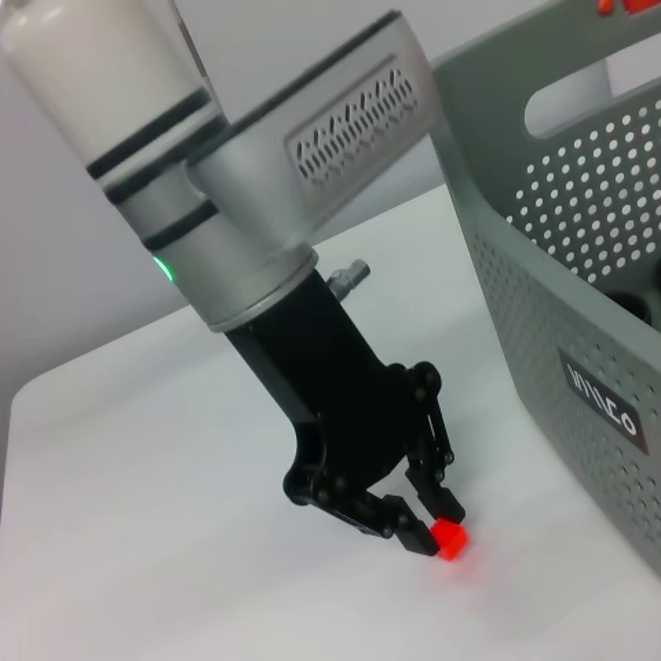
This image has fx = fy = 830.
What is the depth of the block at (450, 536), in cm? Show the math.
Real span ~ 2.1 cm
Edges: (445, 519), (457, 559)
Span in pixels = sqrt((457 - 445)**2 + (559 - 519)**2) = 42 px
Distance from the camera = focal length * real span / span in pixels = 830 * 2.1 / 42 = 41.5 cm
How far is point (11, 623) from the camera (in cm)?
48.9
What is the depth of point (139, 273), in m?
0.748
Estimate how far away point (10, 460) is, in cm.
63.9
